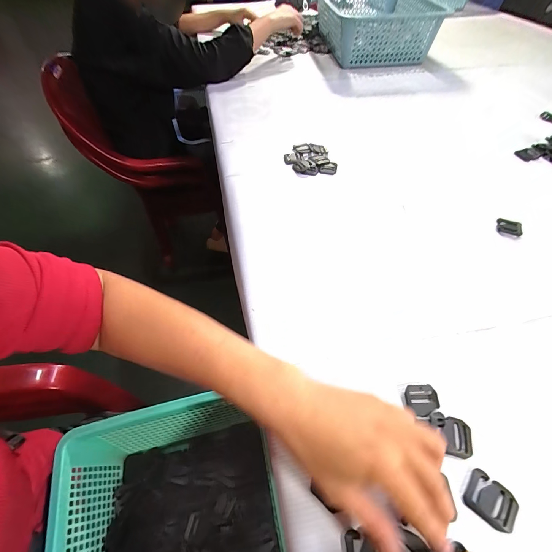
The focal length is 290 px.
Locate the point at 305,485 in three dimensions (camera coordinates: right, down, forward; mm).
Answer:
(23, 166, 231)

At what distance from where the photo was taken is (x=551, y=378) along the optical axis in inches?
11.40

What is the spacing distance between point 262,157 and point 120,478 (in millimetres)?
535

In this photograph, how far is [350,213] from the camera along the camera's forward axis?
50.1cm

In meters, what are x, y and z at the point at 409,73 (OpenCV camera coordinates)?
(0.377, -0.574, 0.825)

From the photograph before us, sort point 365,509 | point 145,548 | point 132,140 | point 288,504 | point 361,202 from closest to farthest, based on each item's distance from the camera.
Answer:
point 365,509
point 288,504
point 145,548
point 361,202
point 132,140

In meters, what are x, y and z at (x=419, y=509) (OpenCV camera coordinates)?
(0.090, 0.146, 0.181)

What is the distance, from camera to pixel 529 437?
260mm

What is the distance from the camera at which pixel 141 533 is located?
327mm

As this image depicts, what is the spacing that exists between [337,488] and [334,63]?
41.48 inches

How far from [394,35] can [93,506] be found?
1.158 metres

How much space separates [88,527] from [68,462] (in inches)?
2.73

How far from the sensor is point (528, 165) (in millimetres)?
517

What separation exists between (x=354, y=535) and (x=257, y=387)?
130mm

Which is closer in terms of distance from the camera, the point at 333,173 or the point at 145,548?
the point at 145,548

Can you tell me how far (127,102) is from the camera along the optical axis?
882mm

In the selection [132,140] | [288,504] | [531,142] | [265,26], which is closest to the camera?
[288,504]

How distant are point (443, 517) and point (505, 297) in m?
0.257

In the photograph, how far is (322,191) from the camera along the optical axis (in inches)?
19.66

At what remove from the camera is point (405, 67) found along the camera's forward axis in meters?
0.848

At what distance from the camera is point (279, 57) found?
2.958ft

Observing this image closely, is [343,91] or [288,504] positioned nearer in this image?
[288,504]

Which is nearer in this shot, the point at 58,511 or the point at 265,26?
the point at 58,511
